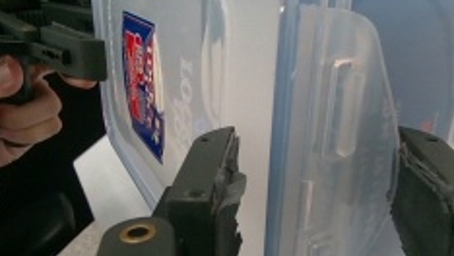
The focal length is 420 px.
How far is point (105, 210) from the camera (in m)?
0.451
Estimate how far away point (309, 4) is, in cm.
8.0
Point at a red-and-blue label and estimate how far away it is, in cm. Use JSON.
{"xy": [140, 59], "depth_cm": 20.3}
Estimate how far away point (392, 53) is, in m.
0.104
